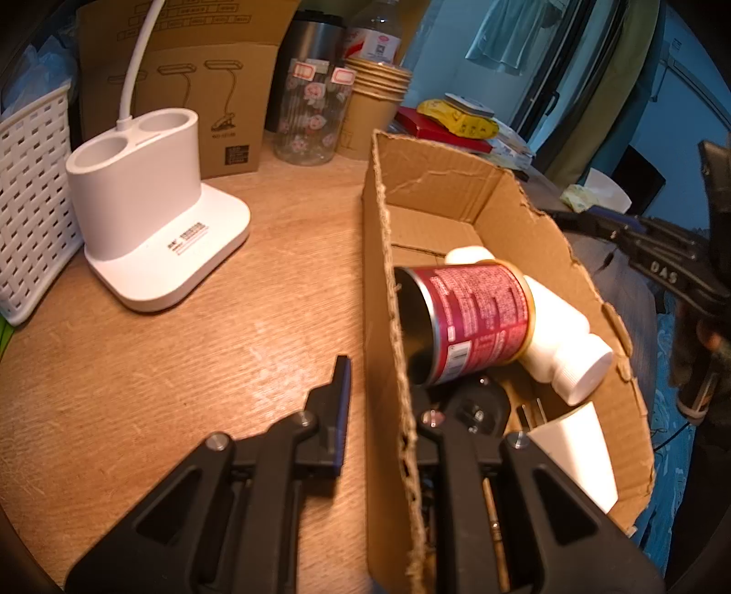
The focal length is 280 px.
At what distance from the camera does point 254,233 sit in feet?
0.576

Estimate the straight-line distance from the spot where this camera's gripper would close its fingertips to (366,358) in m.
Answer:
0.004

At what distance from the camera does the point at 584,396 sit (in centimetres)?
10.3

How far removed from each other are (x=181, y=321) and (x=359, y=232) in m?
0.138

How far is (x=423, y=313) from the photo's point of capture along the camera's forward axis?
9.8 cm

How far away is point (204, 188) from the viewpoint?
0.172 metres

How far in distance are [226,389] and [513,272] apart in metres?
0.144

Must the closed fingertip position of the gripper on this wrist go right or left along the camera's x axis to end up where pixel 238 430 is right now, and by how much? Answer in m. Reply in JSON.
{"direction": "left", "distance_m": 0.053}

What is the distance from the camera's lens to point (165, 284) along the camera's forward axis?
118mm

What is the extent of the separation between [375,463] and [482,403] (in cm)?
5.9

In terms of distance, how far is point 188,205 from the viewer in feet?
0.501

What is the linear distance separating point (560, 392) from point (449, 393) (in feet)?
0.184

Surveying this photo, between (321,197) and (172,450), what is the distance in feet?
0.682

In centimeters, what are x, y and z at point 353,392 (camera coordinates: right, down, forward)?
(-0.5, 4.7, 12.8)

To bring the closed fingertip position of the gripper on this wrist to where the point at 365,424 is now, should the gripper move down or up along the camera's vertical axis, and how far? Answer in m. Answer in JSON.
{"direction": "down", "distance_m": 0.025}

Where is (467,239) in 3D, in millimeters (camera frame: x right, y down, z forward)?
(90, -47, 229)

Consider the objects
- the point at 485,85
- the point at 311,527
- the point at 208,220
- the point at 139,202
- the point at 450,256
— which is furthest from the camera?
the point at 485,85

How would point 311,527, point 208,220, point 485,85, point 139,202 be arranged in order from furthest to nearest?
1. point 485,85
2. point 208,220
3. point 139,202
4. point 311,527

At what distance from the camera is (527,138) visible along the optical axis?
90.3 centimetres

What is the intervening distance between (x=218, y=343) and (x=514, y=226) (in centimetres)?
21.5

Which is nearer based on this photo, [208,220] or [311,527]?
[311,527]

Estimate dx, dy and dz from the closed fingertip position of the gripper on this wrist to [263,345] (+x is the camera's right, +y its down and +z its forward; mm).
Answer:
(-49, -10, -1)

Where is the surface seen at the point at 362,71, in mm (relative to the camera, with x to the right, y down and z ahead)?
(-1, -215, 207)

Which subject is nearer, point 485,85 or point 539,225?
point 539,225

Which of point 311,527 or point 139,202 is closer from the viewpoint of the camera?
point 311,527

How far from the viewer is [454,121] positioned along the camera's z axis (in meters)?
0.353

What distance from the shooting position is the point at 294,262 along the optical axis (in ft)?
0.554
